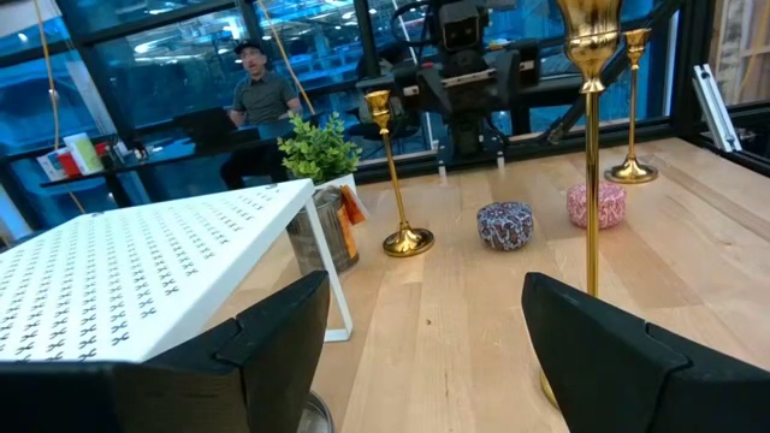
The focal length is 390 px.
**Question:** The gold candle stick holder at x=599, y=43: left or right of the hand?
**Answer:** I'd say right.

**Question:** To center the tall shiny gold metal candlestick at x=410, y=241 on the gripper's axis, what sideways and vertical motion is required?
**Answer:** Shift 17 millimetres right and 140 millimetres down.

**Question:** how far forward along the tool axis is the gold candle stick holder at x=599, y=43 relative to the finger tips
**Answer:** Looks like 112 millimetres.

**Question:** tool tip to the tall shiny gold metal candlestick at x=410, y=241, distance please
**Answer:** Approximately 391 millimetres.

